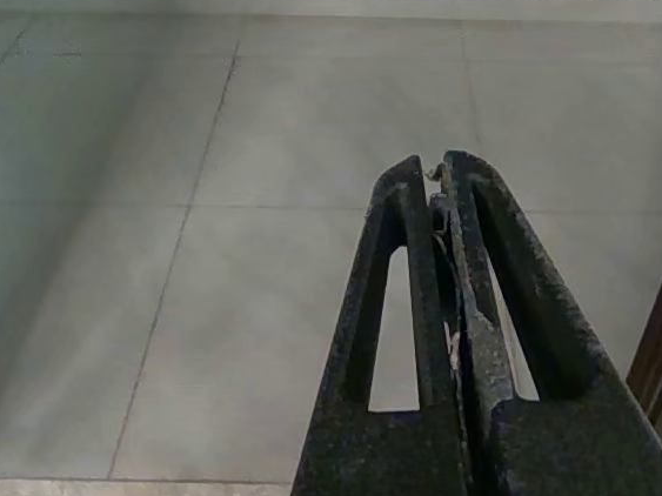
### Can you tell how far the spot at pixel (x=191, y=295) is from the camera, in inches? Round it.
51

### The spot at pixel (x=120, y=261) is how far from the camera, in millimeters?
1357

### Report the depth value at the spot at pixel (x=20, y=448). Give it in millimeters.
1146

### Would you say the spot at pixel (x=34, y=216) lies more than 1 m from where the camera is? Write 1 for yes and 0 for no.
1

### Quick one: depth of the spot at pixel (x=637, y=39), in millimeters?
1679

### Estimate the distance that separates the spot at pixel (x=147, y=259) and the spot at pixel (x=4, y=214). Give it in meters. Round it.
0.32

